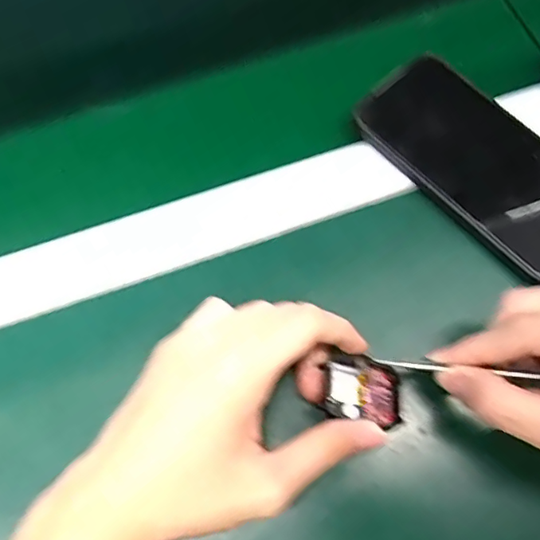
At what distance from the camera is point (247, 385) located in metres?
0.246

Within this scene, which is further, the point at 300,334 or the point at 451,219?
the point at 451,219

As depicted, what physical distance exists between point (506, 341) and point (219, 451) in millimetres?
141

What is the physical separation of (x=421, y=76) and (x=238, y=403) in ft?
0.815

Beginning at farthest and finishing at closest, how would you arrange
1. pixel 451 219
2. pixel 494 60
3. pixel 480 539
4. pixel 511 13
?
pixel 494 60 → pixel 511 13 → pixel 451 219 → pixel 480 539

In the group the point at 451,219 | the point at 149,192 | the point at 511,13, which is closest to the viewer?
the point at 451,219

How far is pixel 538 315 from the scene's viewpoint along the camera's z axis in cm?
24.7

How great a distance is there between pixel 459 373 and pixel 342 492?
0.090 m

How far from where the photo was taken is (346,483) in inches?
11.42

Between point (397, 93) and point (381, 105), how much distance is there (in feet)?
0.042

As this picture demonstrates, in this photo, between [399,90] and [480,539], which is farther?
[399,90]

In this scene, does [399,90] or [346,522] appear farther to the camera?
[399,90]

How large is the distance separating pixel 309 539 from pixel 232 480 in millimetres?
73

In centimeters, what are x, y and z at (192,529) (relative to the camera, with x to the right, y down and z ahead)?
(-3.4, 11.2, 23.4)

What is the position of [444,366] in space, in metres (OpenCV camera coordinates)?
(0.089, 0.049, 0.274)

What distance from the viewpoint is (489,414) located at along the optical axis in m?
0.249

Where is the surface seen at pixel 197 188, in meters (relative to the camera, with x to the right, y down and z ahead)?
(-0.111, -0.125, 0.827)

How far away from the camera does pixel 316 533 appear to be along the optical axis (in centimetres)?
28.3

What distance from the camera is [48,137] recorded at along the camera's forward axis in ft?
2.740

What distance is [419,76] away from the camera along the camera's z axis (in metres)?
0.359

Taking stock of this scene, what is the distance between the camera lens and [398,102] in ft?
1.182

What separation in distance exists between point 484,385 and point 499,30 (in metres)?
0.320

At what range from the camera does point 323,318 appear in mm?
274
